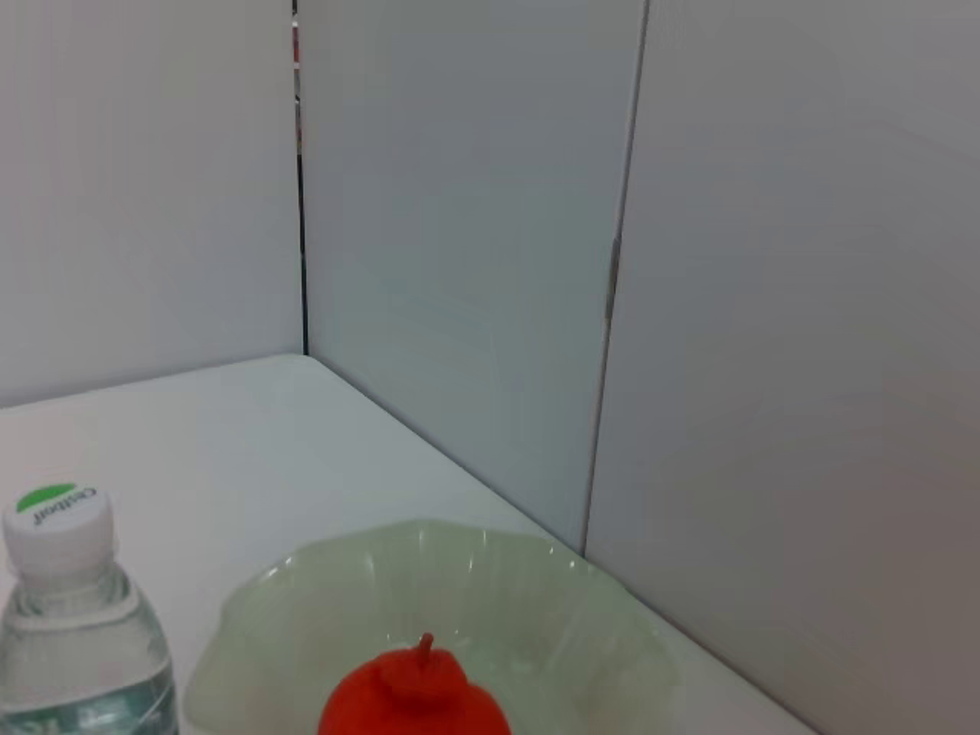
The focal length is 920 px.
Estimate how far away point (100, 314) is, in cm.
77.2
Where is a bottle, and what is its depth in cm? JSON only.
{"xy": [69, 628], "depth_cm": 30.8}
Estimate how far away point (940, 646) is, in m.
0.41
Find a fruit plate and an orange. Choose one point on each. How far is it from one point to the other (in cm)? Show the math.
Fruit plate: pixel (506, 599), depth ~ 51.2 cm
Orange: pixel (415, 697), depth ~ 38.8 cm
Difference in the image plane ~ 3.9 cm
Depth difference = 51.2 - 38.8 = 12.4 cm
Distance = sqrt(difference in the image plane**2 + depth difference**2) = sqrt(3.9**2 + 12.4**2) = 13.0 cm
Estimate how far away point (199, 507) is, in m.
0.63
